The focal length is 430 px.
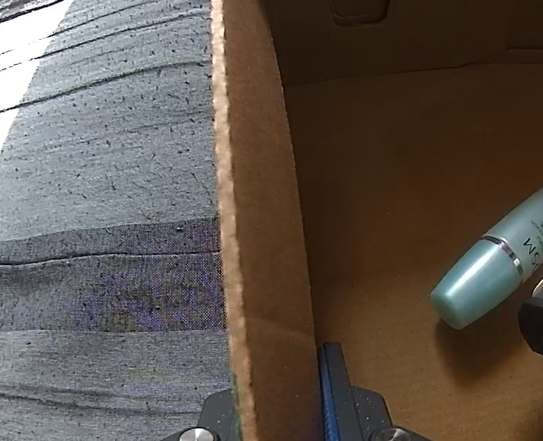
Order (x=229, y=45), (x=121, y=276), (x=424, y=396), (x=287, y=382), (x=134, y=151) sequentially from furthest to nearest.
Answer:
1. (x=134, y=151)
2. (x=121, y=276)
3. (x=424, y=396)
4. (x=229, y=45)
5. (x=287, y=382)

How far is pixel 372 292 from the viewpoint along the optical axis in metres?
0.174

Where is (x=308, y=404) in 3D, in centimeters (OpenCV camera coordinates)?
(0.8, 4.0, 8.7)

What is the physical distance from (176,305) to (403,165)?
0.122 metres

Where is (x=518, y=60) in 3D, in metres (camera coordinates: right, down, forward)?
(0.142, -0.096, 0.210)

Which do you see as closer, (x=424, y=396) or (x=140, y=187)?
(x=424, y=396)

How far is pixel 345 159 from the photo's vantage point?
0.659 ft

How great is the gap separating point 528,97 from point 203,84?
0.184 metres

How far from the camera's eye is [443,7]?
0.595 ft

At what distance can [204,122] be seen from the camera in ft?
0.734

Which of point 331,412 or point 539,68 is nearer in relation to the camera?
point 331,412

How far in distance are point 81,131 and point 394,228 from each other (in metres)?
0.186

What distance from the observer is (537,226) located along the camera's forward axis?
14.8 centimetres

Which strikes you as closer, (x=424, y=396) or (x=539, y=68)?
(x=424, y=396)

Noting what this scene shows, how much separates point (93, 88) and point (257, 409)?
0.249 meters

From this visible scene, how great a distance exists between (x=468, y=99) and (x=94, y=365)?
227 mm

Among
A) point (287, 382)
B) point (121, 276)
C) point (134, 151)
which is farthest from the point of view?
point (134, 151)

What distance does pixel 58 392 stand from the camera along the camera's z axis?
171 mm

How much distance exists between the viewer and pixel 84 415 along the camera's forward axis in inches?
6.52

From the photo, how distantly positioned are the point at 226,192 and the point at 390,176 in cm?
13.2

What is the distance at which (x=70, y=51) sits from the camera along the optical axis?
0.277 m

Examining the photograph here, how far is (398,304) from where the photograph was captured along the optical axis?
6.68 inches

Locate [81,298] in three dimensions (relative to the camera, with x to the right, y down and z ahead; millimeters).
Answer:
(-92, 36, 191)
